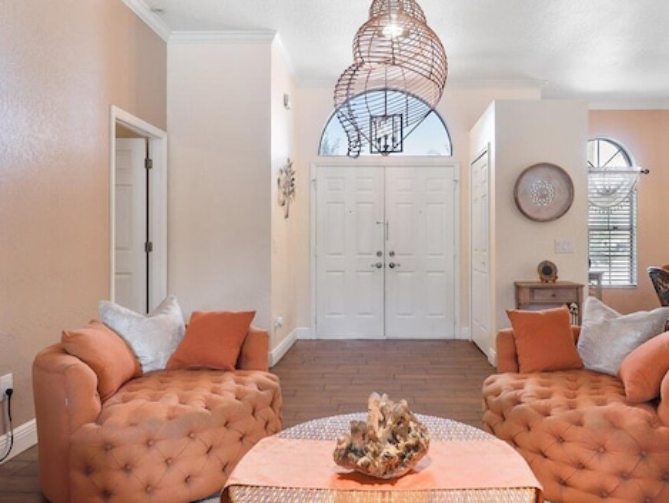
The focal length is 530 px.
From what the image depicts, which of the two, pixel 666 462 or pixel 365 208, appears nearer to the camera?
pixel 666 462

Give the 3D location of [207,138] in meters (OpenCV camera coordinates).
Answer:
(-1.15, -1.03, 4.93)

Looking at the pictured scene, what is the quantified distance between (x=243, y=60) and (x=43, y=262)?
8.43ft

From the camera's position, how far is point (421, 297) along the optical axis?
6.24 m

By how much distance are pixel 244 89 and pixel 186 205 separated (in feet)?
3.92

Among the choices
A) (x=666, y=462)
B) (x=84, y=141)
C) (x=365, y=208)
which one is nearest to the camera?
(x=666, y=462)

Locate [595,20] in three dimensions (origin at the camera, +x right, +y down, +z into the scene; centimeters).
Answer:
(222, -197, 432)

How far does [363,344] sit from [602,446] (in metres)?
3.94

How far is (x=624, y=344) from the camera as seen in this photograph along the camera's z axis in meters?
2.69

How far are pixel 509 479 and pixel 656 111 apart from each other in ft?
22.7

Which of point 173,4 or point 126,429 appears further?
point 173,4

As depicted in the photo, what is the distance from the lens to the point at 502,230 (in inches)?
190

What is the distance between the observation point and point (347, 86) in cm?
243

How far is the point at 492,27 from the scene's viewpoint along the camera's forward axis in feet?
15.0

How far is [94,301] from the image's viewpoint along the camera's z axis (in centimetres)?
385

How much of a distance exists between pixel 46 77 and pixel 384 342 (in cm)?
413

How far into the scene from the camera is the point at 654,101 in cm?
673

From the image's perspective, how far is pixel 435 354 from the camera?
17.7ft

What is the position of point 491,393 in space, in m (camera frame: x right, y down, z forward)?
(0.80, 0.73, 2.66)

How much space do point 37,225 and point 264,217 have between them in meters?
1.99

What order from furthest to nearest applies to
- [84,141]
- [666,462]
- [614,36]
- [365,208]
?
[365,208], [614,36], [84,141], [666,462]

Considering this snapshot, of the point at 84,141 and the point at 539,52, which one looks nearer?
the point at 84,141

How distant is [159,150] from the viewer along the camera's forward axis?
4874 mm
